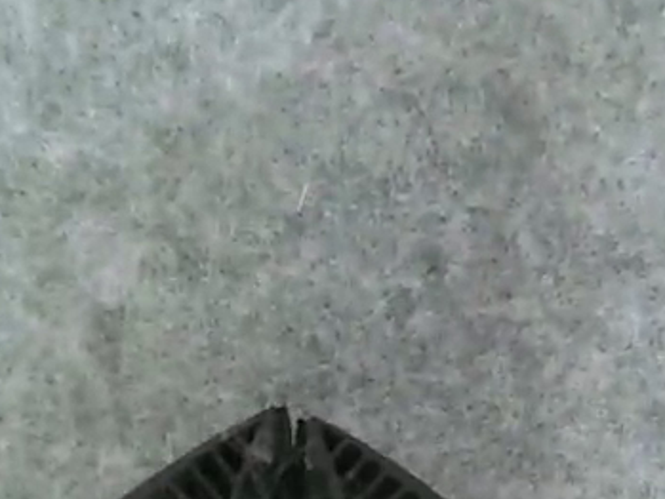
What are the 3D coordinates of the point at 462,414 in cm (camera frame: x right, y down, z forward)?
(2.4, 3.1, 16.0)

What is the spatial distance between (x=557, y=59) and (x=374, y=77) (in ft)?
0.13

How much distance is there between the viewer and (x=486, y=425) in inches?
6.32

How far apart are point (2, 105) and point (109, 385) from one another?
0.05m

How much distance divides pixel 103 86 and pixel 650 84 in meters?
0.11

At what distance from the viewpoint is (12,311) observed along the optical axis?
0.479 feet

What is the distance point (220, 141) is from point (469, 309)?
5.7cm

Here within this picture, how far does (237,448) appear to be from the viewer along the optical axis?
12.2 centimetres

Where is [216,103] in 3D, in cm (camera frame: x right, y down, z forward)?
(-2.1, -2.7, 16.2)

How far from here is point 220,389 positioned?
151 mm

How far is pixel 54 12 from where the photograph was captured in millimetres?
159

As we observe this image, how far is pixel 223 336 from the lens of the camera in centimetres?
15.3

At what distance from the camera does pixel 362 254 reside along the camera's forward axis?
162 mm

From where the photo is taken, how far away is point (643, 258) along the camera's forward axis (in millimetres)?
175

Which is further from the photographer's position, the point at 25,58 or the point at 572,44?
the point at 572,44

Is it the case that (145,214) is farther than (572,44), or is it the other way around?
(572,44)

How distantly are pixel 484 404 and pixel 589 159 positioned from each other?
5.6 centimetres

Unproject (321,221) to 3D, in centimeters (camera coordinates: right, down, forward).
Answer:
(-0.2, -0.5, 16.1)

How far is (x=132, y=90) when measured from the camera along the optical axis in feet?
0.52
